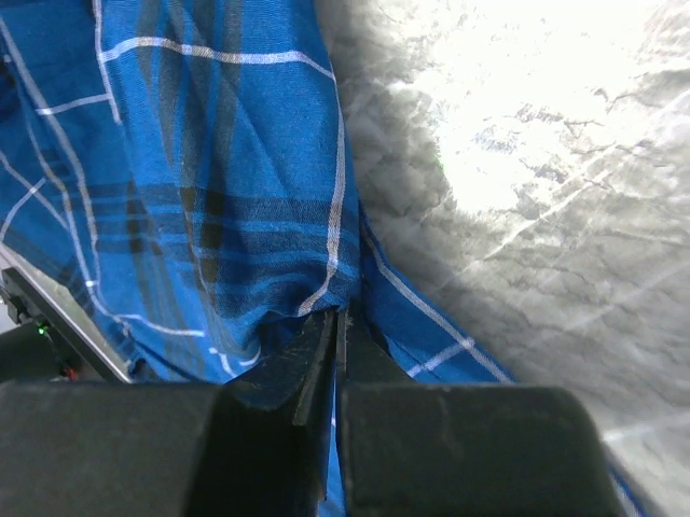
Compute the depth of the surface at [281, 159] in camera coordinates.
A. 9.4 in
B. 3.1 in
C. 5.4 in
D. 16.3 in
C
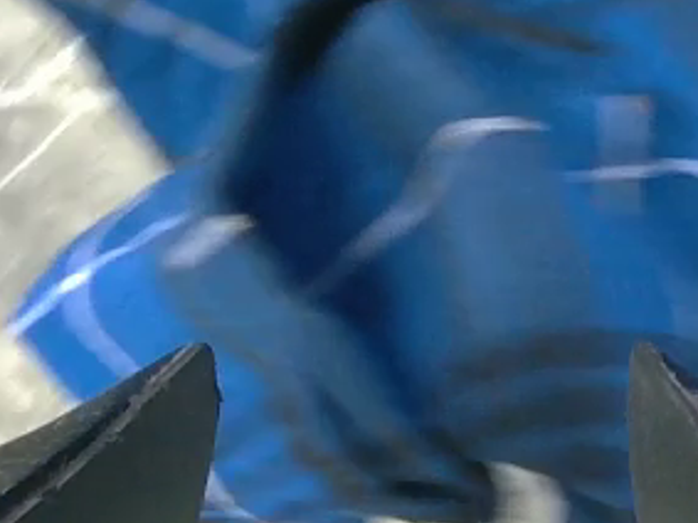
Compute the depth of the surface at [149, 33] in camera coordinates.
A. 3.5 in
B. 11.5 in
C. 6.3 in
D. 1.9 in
B
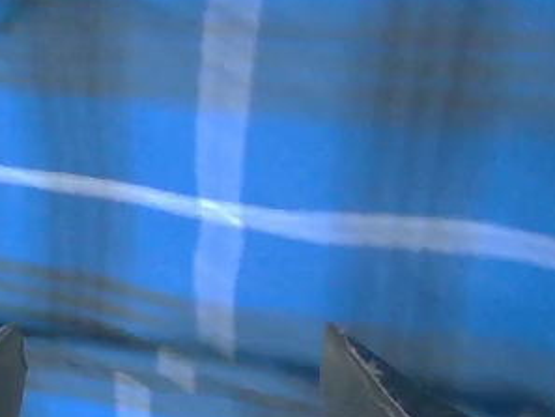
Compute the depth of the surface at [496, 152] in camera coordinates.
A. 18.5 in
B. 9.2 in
B
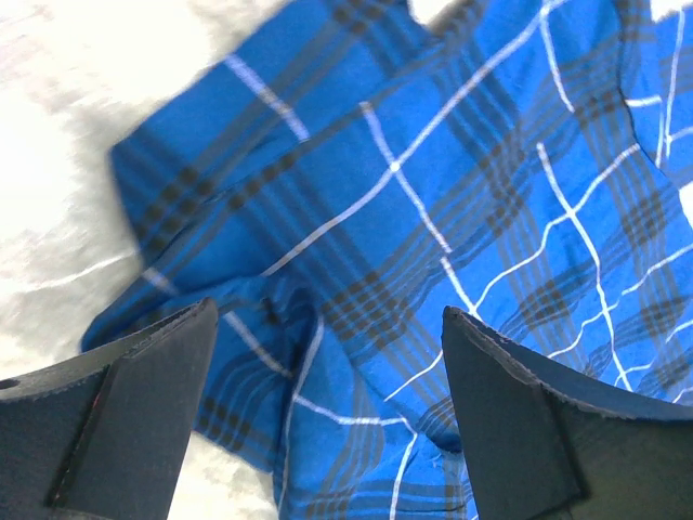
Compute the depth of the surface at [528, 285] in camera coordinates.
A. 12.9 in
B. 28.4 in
A
